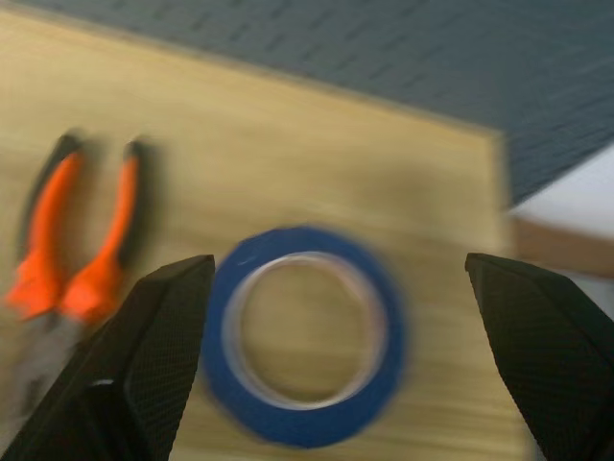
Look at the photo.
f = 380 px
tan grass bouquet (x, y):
Can't see any tan grass bouquet.
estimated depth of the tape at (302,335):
0.20 m.
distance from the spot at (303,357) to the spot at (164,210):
0.11 m.
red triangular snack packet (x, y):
Red triangular snack packet not visible.
